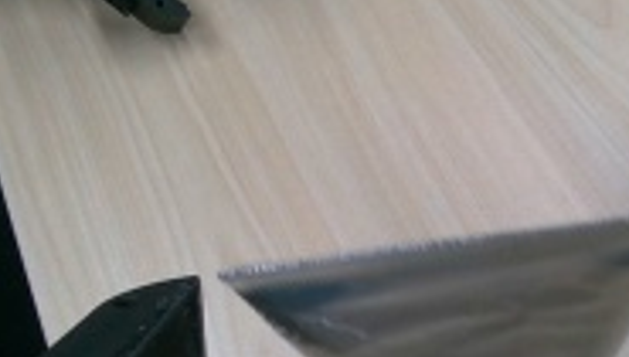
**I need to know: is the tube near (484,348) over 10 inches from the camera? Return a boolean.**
false

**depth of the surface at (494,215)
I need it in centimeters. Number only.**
25.0

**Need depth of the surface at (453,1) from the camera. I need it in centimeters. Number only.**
30.3

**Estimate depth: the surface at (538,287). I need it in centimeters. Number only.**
9.7

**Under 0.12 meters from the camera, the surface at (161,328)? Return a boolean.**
true

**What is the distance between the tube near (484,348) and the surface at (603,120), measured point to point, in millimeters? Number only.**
176

